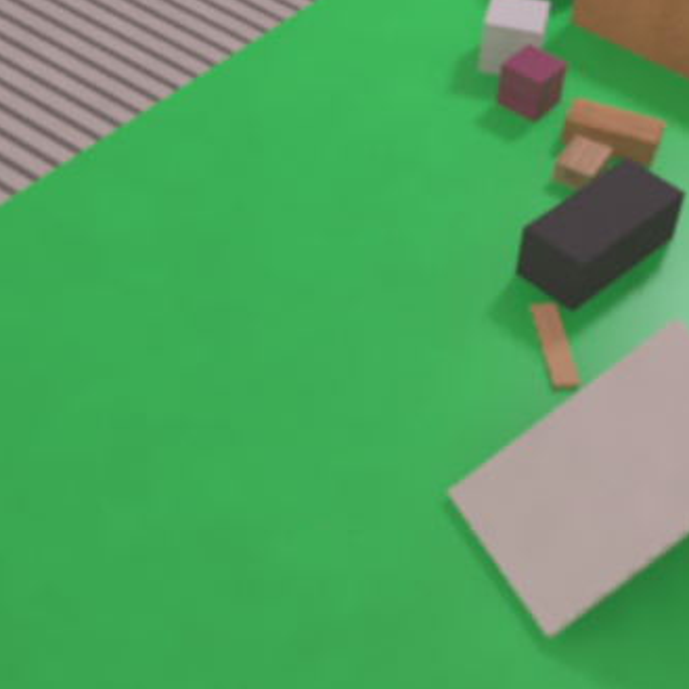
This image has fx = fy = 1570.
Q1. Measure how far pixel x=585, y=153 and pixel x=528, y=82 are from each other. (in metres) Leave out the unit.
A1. 0.07

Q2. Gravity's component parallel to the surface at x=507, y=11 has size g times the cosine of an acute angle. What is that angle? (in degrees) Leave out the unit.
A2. 90

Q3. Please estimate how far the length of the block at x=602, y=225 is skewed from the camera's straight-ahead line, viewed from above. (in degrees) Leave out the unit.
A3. 42

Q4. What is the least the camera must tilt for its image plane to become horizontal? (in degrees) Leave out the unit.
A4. 45

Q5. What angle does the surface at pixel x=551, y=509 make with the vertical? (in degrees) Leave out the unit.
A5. 59

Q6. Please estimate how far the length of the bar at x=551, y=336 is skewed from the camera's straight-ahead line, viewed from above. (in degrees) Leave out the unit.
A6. 10

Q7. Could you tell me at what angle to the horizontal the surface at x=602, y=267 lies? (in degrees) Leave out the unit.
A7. 89

